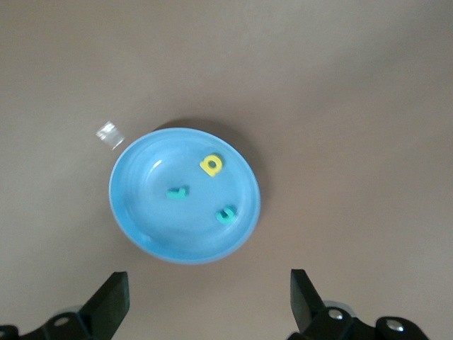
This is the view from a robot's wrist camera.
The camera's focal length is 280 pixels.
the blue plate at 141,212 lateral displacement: Left: 4 inches
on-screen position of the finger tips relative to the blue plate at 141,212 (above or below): Below
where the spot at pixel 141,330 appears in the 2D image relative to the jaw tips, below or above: Below
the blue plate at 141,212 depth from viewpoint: 15 inches
